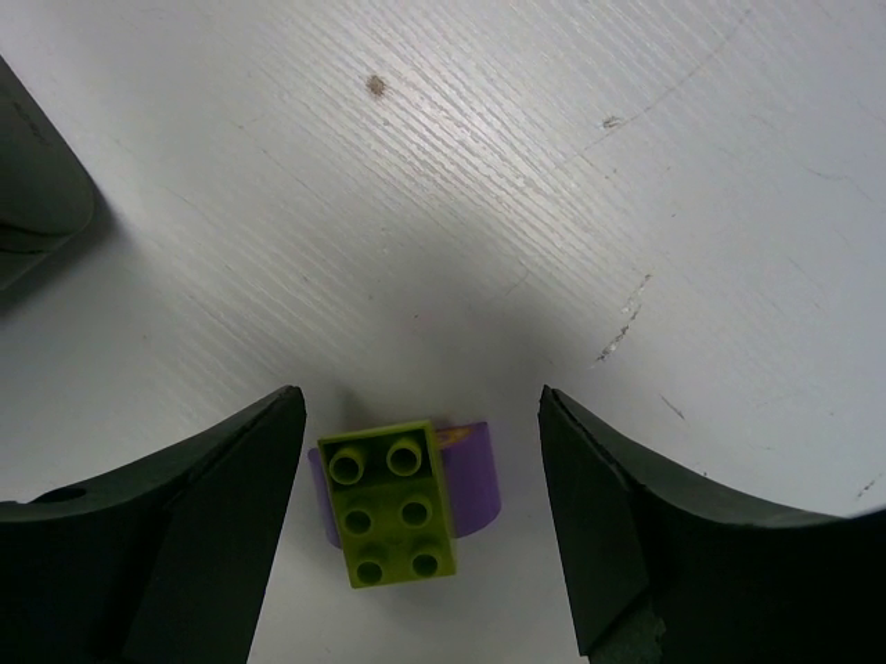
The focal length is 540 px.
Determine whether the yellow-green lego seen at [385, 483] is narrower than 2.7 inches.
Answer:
yes
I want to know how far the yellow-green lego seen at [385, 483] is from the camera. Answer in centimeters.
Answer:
14.8 centimeters
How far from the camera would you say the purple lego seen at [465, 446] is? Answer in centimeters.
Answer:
17.3 centimeters
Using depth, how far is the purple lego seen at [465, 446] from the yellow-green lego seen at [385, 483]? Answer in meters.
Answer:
0.034 meters
